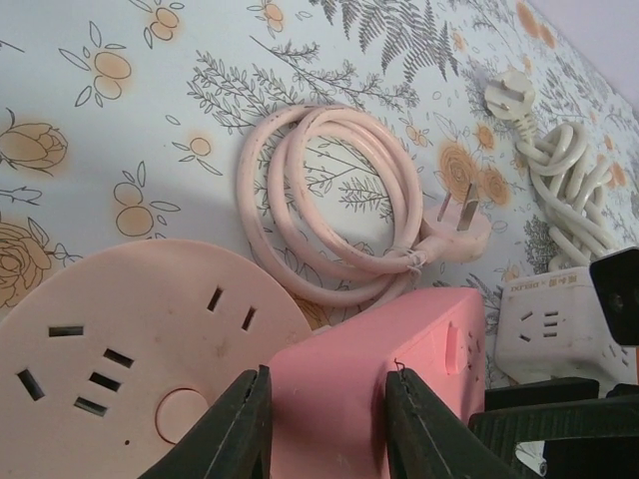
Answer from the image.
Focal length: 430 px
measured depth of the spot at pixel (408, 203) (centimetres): 23
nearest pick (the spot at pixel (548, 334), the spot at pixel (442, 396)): spot at pixel (442, 396)
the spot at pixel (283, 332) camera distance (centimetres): 14
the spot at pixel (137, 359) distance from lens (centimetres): 11
